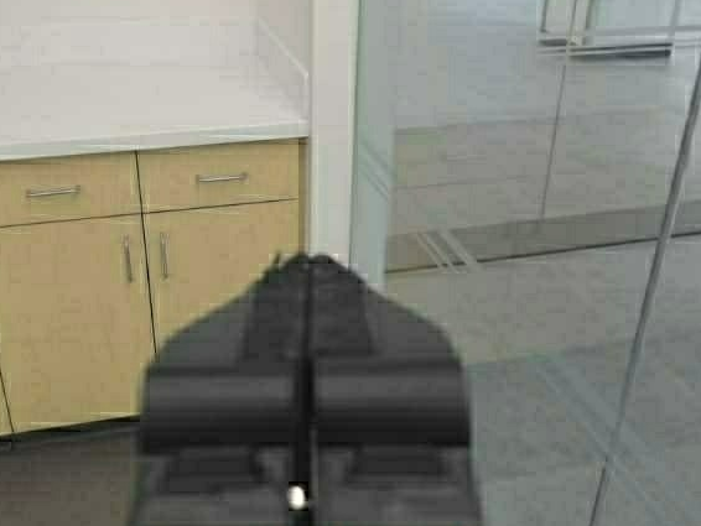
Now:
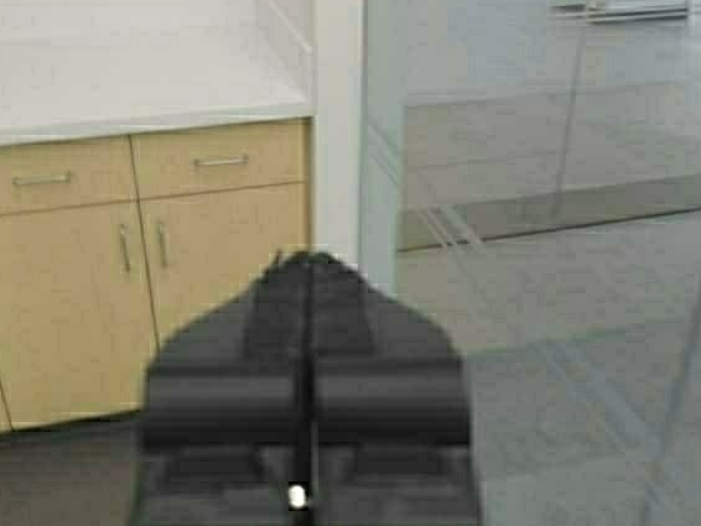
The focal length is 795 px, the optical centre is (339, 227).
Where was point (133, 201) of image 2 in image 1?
[137, 213]
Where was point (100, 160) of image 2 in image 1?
[108, 174]
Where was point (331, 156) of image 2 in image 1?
[329, 175]
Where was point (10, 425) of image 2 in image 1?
[11, 426]
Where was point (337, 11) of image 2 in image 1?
[339, 38]
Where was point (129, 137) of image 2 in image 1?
[136, 154]
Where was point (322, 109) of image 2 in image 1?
[318, 130]
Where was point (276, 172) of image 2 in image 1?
[276, 189]
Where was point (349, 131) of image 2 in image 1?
[347, 152]
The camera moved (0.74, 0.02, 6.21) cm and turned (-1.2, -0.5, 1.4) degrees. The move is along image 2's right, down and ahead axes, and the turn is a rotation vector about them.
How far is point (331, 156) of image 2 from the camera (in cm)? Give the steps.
Match in image 1: (329, 175)
Lens distortion: small
With the camera's turn undone = (329, 175) rotated by (1.2, 0.5, -1.4) degrees = (334, 158)
Shift in x = 334 − 331 = 3 px, too small to triangulate
Depth ≈ 151.9 cm
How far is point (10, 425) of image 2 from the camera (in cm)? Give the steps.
Match in image 1: (11, 426)
Lens distortion: small
With the camera's turn undone = (11, 426) rotated by (1.2, 0.5, -1.4) degrees = (25, 416)
Shift in x = 25 − 10 = 15 px
Pixels from centre = 25 − 339 = -314 px
Depth = (focal length × move right − pixels from centre × move ahead) ÷ shift = (795 × 0.74 − (-314) × 6.21) ÷ 15 = (588.3 − (-1949.94)) ÷ 15 = 2538.24 ÷ 15 = 169.2 cm
